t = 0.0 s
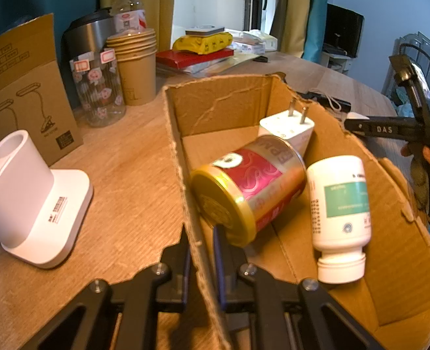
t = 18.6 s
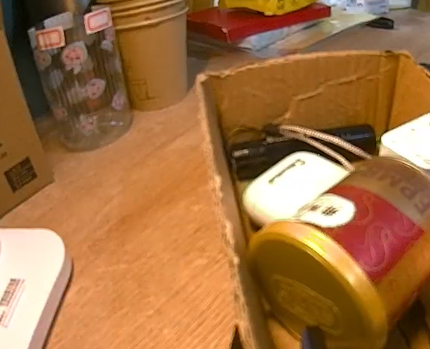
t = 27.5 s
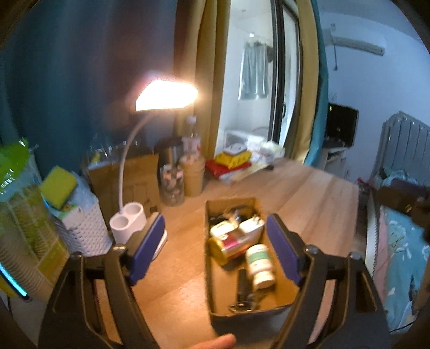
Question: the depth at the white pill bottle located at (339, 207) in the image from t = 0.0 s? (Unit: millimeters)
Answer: 99 millimetres

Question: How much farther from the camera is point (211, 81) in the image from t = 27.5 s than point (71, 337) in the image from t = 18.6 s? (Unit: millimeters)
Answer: 354 millimetres

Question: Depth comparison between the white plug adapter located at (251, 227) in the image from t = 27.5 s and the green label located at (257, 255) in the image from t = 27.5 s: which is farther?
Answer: The white plug adapter

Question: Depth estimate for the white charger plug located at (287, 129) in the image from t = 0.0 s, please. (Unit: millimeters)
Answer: 140 millimetres

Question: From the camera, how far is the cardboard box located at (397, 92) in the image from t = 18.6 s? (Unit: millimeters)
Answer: 204 millimetres

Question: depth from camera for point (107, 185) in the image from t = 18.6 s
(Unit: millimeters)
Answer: 239 millimetres

